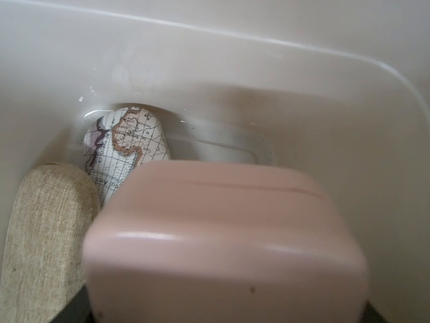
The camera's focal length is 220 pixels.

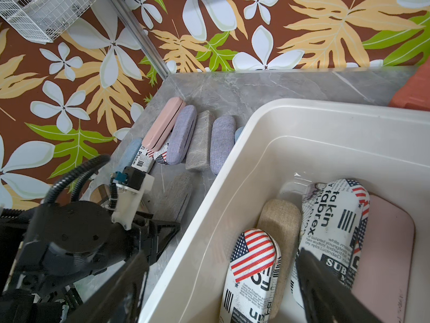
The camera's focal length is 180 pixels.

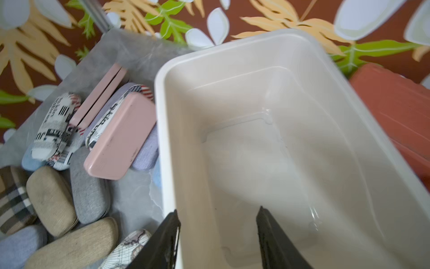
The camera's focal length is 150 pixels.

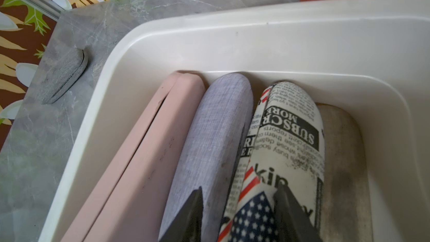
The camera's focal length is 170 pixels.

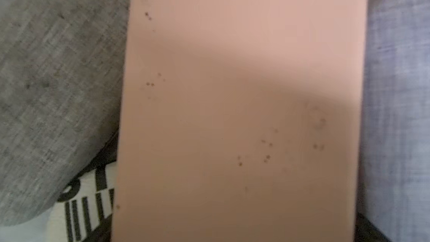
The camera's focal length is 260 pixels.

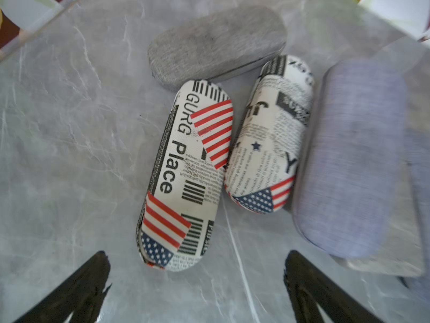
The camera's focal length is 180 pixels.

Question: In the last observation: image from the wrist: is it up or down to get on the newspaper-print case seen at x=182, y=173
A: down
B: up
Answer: B: up

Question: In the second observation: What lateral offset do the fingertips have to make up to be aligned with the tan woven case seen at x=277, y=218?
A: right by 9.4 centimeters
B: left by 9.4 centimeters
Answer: A: right by 9.4 centimeters

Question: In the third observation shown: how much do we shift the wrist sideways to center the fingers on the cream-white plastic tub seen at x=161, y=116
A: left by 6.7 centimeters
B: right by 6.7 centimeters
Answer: A: left by 6.7 centimeters

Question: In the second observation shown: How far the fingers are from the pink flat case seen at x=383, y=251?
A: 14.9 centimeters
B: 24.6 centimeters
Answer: B: 24.6 centimeters

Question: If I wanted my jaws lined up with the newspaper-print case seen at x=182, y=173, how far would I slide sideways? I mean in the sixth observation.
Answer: Left by 1.1 centimeters

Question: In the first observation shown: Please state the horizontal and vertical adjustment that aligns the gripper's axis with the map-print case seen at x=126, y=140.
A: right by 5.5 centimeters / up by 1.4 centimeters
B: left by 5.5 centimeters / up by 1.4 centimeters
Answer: B: left by 5.5 centimeters / up by 1.4 centimeters

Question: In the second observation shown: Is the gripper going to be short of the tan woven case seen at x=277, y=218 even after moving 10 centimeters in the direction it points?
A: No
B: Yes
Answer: B: Yes

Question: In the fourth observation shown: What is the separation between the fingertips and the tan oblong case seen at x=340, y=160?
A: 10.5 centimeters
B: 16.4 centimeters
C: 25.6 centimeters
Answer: A: 10.5 centimeters

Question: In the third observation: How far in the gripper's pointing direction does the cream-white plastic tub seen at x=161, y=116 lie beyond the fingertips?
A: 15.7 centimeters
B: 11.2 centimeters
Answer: B: 11.2 centimeters

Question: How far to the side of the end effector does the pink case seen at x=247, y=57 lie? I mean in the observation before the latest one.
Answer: Right by 0.3 centimeters

